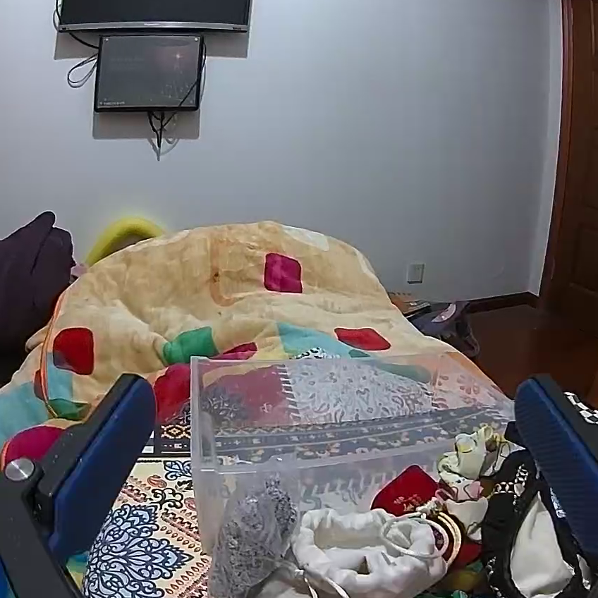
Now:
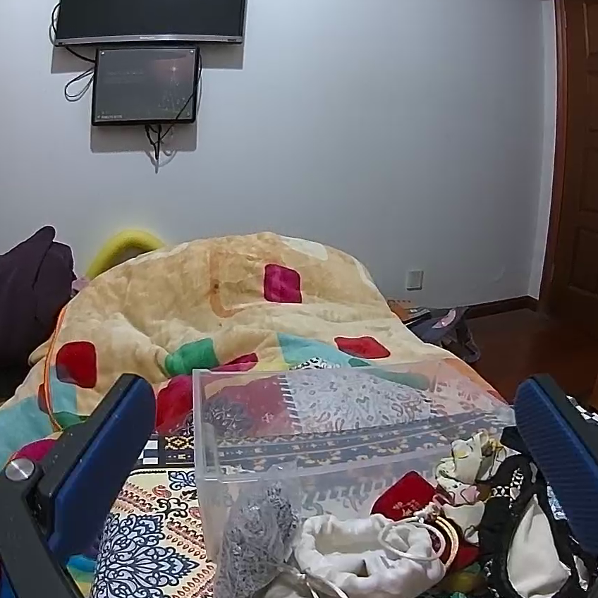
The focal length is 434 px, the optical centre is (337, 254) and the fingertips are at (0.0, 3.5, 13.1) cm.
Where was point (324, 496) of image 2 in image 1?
[322, 489]
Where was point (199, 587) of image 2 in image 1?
[193, 580]
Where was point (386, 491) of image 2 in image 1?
[387, 485]
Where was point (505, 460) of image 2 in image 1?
[510, 456]
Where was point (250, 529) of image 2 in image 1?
[248, 522]
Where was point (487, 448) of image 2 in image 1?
[491, 442]
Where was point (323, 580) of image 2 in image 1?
[322, 576]
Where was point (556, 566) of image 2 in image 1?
[560, 565]
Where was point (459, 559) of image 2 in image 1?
[461, 556]
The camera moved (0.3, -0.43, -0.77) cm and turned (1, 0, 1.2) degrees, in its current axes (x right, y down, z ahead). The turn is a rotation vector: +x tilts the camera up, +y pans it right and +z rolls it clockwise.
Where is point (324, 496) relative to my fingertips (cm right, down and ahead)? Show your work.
In image 1: (322, 489)
Lens distortion: too large to triangulate
Estimated depth ≈ 25.2 cm
Right of the camera ≈ -0.9 cm
Down from the camera ≈ 15.8 cm
Offset = (right, down, depth) − fingertips = (-0.9, 15.8, 25.2) − (0.0, 3.5, 13.1) = (-0.9, 12.3, 12.1) cm
Between the fingers? no
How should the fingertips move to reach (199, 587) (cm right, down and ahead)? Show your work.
In image 1: (193, 580)
Lens distortion: too large to triangulate
Estimated depth ≈ 20.6 cm
Right of the camera ≈ -8.8 cm
Down from the camera ≈ 21.2 cm
Offset = (right, down, depth) − fingertips = (-8.8, 21.2, 20.6) − (0.0, 3.5, 13.1) = (-8.8, 17.7, 7.5) cm
Between the fingers? no
